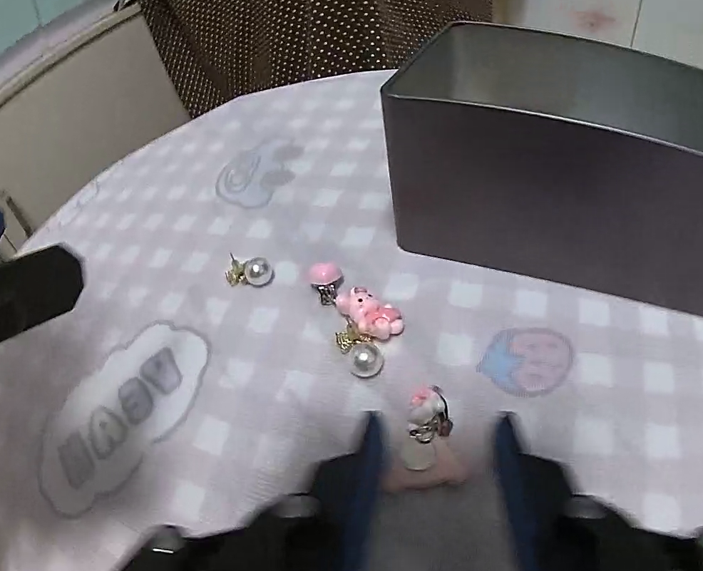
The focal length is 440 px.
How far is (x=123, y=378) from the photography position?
0.161 metres

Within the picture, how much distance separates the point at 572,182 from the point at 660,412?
81 millimetres

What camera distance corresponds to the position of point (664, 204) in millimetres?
109

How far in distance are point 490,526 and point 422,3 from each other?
732 mm

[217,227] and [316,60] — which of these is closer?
[217,227]

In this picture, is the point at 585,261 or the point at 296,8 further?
the point at 296,8

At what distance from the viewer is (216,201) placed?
0.226 metres

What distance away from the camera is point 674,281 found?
12.7 centimetres

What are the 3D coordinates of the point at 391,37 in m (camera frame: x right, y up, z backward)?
(0.041, 0.358, -0.563)

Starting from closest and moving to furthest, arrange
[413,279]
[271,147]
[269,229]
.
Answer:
[413,279]
[269,229]
[271,147]

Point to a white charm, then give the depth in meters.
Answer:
(428,433), 0.124 meters

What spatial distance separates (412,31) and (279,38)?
209 mm

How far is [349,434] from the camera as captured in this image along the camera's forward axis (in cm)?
13.1

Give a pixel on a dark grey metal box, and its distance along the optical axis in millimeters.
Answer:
[581,223], 130 millimeters

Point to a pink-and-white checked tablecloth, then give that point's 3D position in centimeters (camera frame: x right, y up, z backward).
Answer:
[688, 366], at (11.7, -2.7, -12.0)

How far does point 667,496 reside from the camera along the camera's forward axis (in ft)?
0.310

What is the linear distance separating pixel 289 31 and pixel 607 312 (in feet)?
2.074

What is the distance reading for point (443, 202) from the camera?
150 mm

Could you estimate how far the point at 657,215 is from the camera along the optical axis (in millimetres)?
113

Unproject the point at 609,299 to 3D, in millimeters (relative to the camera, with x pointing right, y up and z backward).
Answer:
(96, -4, -145)
